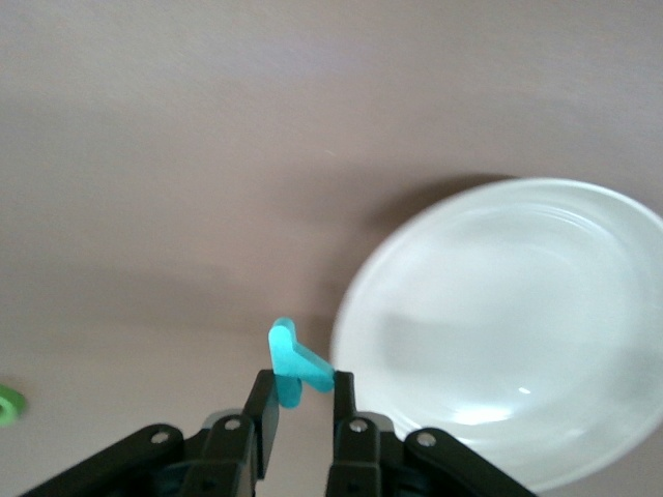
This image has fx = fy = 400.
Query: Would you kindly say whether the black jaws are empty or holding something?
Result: The black jaws are holding something between their tips.
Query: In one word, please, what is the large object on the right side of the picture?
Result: Plate
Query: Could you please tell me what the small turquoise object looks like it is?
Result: It is a small turquoise piece with three rounded arms, shaped much like a letter Y.
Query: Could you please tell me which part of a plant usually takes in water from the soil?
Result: The roots
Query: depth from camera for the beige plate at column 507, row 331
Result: 9.2 inches
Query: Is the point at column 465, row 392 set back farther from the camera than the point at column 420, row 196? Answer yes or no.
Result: yes
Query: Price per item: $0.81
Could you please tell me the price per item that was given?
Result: The price per item is $0.81.
